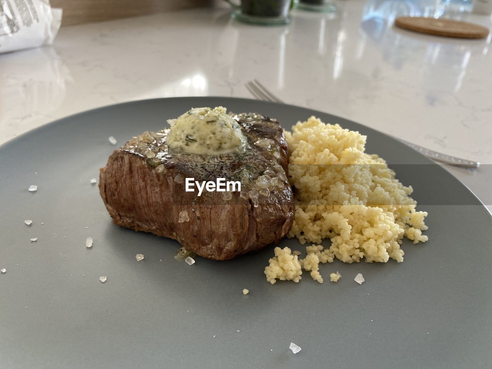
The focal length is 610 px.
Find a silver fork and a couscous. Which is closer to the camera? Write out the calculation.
Silver fork: pixel (426, 152), depth ≈ 42.9 cm
Couscous: pixel (344, 202), depth ≈ 34.3 cm
Comparison: 34.3 < 42.9
Closer to the camera: couscous
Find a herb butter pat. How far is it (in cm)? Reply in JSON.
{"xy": [206, 132], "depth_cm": 33.9}
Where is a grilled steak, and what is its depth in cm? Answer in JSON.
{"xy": [209, 213], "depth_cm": 32.6}
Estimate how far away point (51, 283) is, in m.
0.304
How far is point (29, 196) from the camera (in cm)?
34.6
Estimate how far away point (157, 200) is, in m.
0.339
